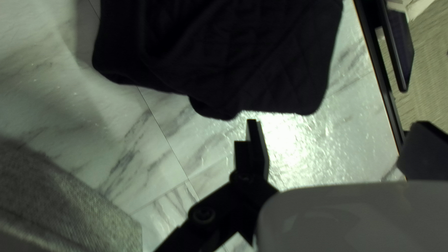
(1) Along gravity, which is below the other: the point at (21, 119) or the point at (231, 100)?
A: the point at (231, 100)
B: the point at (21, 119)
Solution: B
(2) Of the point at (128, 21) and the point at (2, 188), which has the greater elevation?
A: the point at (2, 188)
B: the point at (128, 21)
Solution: A
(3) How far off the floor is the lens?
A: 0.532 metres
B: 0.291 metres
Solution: B
